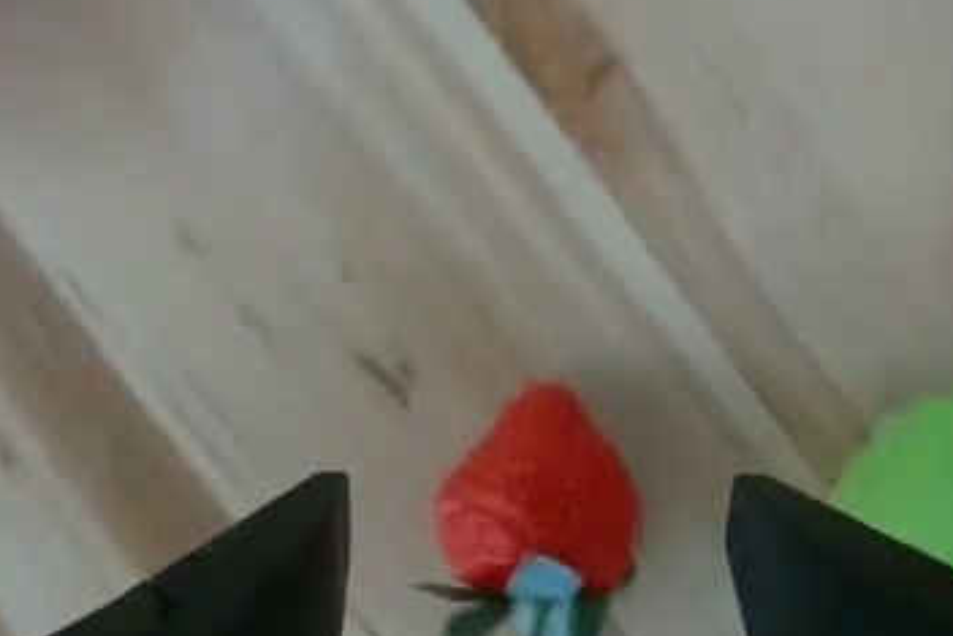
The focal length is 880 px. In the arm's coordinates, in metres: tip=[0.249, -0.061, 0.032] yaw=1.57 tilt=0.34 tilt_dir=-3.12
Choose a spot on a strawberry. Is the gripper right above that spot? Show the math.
Strawberry: at (533, 496)
Where the gripper would land: (552, 500)
Offset right in the picture ≈ -0.003 m
Offset up in the picture ≈ 0.000 m
Picture right, in the arm's axes = (cos(yaw), sin(yaw)) = (cos(1.57), sin(1.57)) = (0.001, 1.000)
Picture up, in the arm's axes = (-sin(yaw), cos(yaw)) = (-1.000, 0.001)
Move = offset right × picture right + offset up × picture up = -0.003 × (0.001, 1.000) + 0.000 × (-1.000, 0.001) = (0.000, -0.003) m
New position = tip + move = (0.249, -0.061) + (0.000, -0.003) = (0.249, -0.064) m
Length of the move = √(0.000² + (-0.003)²) = 0.003 m
Lined up (within 0.02 m)? 0.003 < 0.02, so yes
